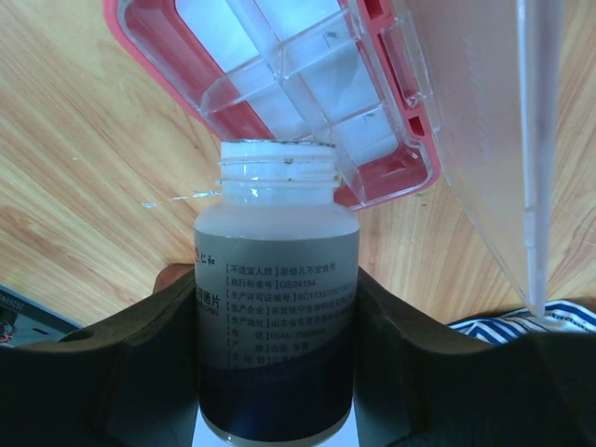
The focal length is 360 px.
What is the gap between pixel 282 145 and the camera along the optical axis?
0.092 m

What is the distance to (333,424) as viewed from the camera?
0.104 m

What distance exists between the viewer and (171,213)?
18.7cm

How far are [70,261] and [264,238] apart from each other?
0.193m

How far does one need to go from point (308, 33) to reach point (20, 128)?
11.8cm

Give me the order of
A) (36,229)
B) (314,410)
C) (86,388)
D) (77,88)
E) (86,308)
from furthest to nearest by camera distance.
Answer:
(86,308) > (36,229) > (77,88) > (314,410) > (86,388)

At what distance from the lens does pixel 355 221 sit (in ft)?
0.346

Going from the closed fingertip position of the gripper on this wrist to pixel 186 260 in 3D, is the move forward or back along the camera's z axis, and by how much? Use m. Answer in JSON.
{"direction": "forward", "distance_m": 0.079}

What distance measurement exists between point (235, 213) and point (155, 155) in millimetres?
77

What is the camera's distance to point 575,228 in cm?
20.4

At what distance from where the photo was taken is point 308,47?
0.363 feet

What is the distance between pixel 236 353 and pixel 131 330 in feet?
0.090

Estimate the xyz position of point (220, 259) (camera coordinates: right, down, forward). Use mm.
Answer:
(-20, 10, 95)

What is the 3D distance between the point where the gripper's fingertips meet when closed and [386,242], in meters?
0.089

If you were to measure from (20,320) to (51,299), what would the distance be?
0.051 meters

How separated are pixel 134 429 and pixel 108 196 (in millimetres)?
131

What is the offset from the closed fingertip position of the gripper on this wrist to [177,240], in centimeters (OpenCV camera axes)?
(-6.2, -0.8, 6.0)

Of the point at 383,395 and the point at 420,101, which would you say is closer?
the point at 383,395

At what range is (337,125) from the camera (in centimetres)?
13.5

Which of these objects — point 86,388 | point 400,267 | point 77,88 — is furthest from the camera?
point 400,267

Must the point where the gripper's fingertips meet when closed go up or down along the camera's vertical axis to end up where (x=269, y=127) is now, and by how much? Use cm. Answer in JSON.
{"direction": "up", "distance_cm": 5.5}

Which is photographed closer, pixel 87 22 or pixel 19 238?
pixel 87 22

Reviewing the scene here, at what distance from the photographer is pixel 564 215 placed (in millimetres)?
194

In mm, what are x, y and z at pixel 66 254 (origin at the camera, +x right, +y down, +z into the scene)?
(-141, 21, 221)

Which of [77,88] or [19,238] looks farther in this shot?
[19,238]

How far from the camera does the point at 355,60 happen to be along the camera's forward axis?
0.114 metres

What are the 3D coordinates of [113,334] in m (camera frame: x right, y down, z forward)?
(-0.038, 0.024, 0.076)
